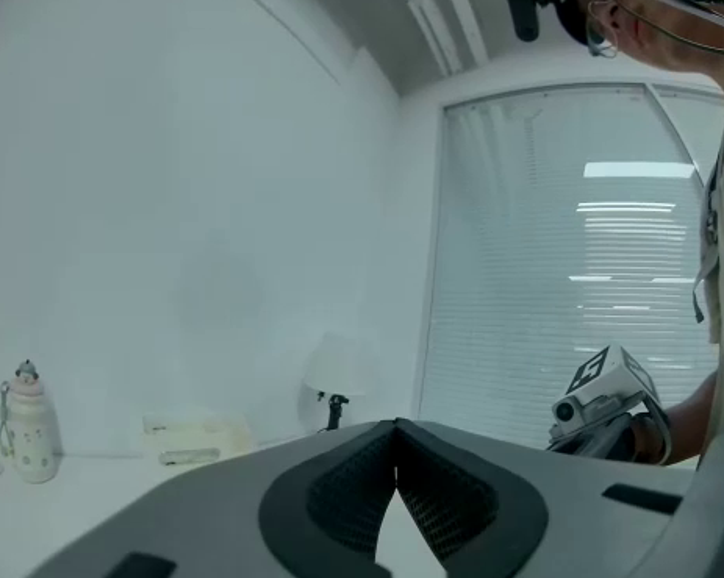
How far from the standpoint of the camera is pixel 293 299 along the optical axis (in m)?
0.71

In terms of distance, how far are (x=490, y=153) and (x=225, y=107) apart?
3.306ft

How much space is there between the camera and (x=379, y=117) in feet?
3.63

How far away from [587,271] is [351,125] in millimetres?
1081

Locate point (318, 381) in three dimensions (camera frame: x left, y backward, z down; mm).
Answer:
(126, -633, 258)

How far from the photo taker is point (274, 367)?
25.64 inches

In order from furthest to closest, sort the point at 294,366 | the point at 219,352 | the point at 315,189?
1. the point at 315,189
2. the point at 294,366
3. the point at 219,352

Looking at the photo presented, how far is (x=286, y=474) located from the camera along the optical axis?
2.37 inches

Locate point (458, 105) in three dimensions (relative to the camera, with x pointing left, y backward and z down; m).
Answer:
(-0.506, -1.072, -1.034)

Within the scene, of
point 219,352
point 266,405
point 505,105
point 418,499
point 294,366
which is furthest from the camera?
point 505,105

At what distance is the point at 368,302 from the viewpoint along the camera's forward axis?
974 millimetres

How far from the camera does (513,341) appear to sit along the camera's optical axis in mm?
658

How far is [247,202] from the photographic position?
0.61m

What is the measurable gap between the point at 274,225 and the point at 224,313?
11.15 inches

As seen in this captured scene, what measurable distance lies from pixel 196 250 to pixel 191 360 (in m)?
0.25

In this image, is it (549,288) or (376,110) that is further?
(376,110)

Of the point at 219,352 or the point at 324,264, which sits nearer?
the point at 219,352

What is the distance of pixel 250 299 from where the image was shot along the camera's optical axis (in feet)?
2.01

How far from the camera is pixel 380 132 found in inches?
43.70

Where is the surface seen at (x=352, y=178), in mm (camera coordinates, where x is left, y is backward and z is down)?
(44, -935, -453)

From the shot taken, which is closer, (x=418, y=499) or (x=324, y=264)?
(x=418, y=499)

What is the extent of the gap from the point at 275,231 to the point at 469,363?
2.423 feet

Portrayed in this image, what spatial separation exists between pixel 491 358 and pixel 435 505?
29.34 inches
